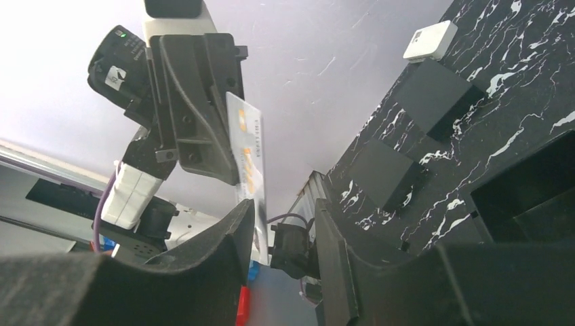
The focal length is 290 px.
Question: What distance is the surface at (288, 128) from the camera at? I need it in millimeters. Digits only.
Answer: 786

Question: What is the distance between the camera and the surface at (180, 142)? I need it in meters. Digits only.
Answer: 0.228

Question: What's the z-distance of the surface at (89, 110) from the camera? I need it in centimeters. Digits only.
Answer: 69.0

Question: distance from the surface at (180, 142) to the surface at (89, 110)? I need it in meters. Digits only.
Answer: 0.613

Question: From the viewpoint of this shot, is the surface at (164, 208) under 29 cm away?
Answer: no

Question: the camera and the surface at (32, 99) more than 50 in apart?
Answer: no

